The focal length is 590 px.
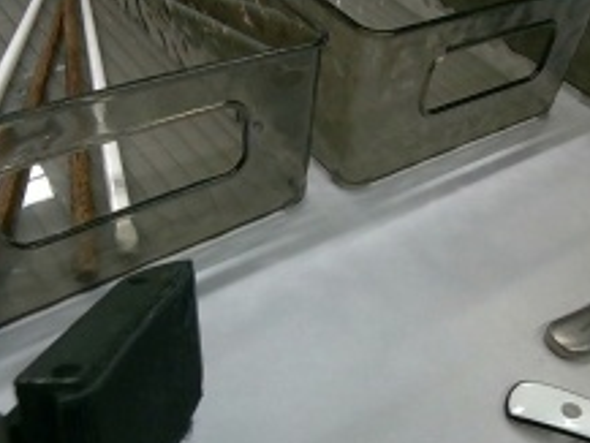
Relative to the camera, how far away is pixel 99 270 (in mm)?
213

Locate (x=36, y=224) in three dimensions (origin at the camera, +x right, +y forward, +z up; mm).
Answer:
(-96, 234, -1)

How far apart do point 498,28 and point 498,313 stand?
4.81 inches

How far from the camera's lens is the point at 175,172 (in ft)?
0.860

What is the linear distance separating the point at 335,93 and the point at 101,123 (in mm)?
98

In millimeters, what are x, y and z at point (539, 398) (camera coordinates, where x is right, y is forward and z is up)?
(83, 189, -60)

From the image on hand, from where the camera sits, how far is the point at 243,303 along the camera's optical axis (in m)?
0.219

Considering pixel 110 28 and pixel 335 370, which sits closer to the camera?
pixel 335 370

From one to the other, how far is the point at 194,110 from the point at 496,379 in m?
0.137

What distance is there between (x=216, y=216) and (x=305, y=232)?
1.52 inches

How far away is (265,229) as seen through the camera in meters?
0.246

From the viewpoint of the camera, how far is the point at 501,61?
32.1cm

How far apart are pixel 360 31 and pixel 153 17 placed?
16.4 cm

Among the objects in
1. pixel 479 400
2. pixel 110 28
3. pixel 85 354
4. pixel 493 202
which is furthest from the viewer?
pixel 110 28

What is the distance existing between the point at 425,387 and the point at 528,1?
0.557ft

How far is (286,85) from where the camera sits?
0.209 metres

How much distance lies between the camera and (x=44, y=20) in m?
0.347

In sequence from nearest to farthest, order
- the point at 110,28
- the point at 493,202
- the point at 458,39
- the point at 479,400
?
the point at 479,400 < the point at 458,39 < the point at 493,202 < the point at 110,28

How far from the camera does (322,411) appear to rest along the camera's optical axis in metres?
0.189

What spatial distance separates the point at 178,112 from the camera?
19.1cm

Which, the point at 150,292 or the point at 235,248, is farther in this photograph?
the point at 235,248

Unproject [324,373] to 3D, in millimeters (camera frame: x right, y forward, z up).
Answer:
(11, 199, -52)

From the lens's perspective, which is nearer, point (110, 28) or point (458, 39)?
point (458, 39)
